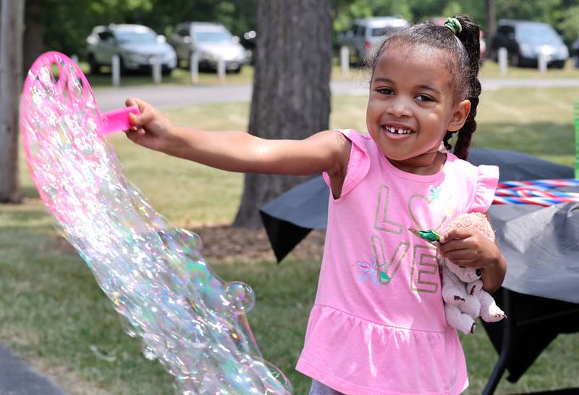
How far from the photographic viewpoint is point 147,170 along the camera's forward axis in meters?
13.4

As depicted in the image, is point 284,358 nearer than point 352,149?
No

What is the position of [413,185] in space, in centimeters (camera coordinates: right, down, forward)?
(32, -3, 247)

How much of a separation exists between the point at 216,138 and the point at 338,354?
0.66 meters

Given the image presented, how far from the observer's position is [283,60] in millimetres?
7531

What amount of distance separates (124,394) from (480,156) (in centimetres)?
194

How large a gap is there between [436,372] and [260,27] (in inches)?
217

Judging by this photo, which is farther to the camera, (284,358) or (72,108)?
(284,358)

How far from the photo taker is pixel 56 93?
7.84ft

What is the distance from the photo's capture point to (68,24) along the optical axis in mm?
37156

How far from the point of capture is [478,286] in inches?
97.1

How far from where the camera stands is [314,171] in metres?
2.40

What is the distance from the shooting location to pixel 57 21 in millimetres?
36906

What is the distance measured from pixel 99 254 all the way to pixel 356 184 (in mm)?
704

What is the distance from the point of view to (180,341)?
2615 millimetres

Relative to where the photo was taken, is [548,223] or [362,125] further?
[362,125]

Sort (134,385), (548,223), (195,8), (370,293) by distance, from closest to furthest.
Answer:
(370,293) → (548,223) → (134,385) → (195,8)

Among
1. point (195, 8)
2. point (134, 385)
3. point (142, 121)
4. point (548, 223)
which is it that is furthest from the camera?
point (195, 8)

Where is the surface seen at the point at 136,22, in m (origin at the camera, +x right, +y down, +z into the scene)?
(-6.80, -7.78, 42.03)

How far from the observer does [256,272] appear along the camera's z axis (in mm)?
6539

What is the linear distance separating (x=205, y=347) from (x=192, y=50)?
29379 millimetres

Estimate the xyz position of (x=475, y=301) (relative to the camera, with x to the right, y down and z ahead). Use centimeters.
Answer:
(48, 27, 245)

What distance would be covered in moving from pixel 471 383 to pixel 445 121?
2.45 meters
